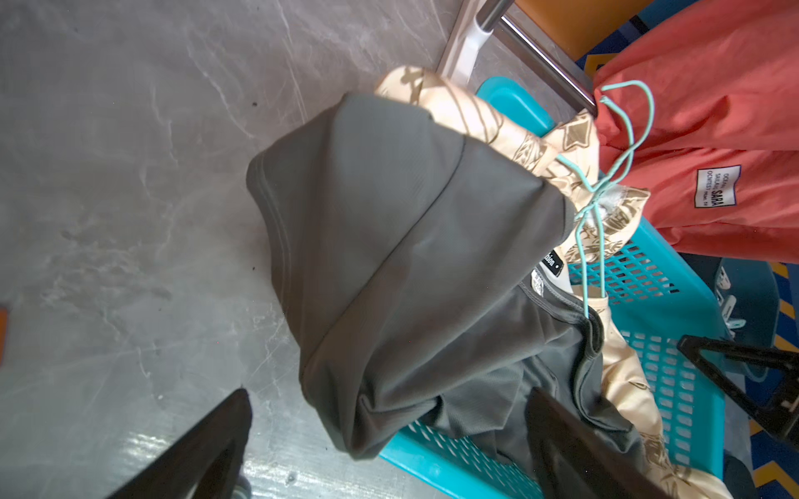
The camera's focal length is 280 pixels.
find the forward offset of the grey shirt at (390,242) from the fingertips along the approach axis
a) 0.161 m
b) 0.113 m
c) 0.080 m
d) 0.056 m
d
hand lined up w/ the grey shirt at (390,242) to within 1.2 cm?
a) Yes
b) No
b
